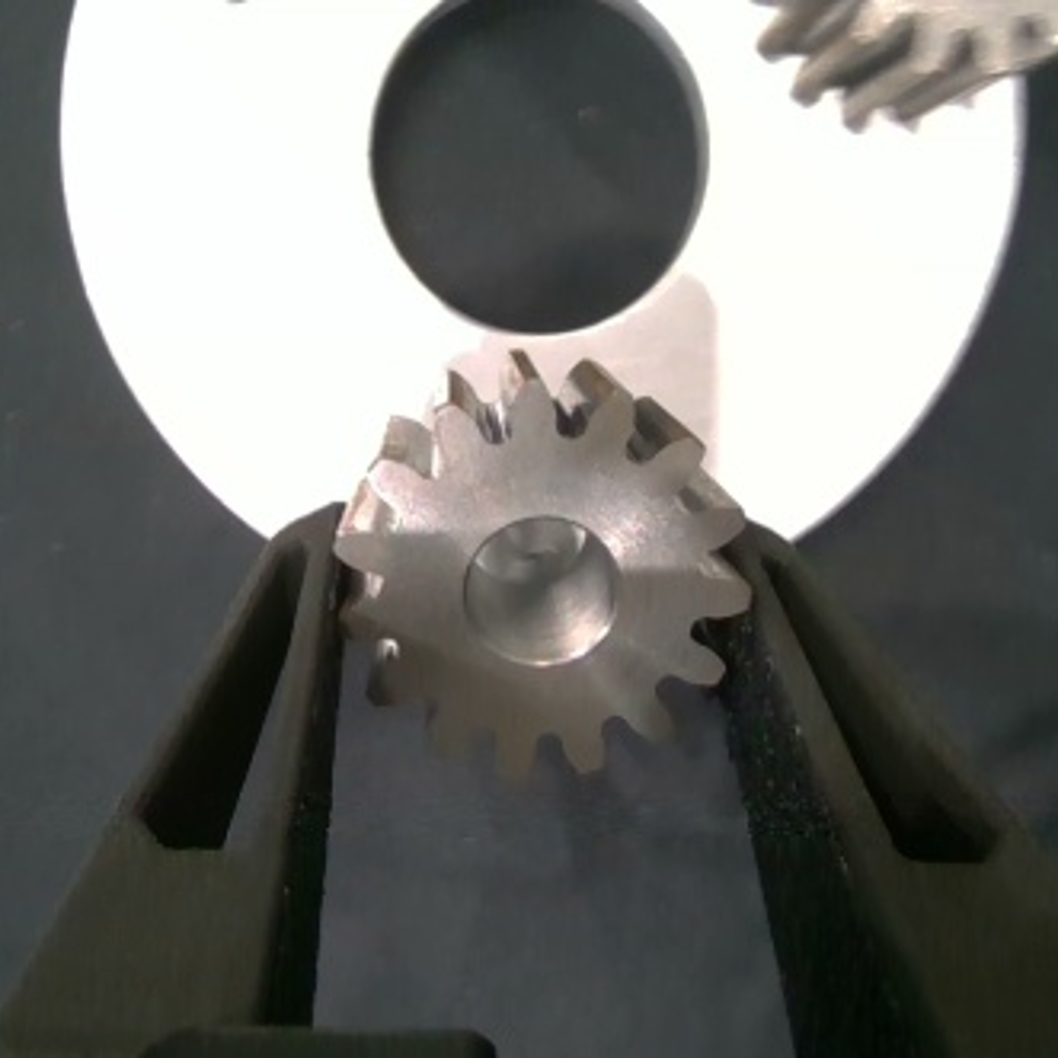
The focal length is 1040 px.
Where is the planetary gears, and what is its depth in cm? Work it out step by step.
Position in the image: (541, 602)
Edge pixels: (429, 719), (661, 409)
Size in pixels = √((661 − 429)² + (719 − 409)²) = 387 px
Actual size ≈ 4.0 cm
Distance = focal length × actual size / size in pixels = 1040 × 4.0 / 387 = 10.7 cm
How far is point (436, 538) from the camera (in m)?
0.103
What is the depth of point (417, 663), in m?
0.108
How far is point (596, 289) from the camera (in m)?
0.159
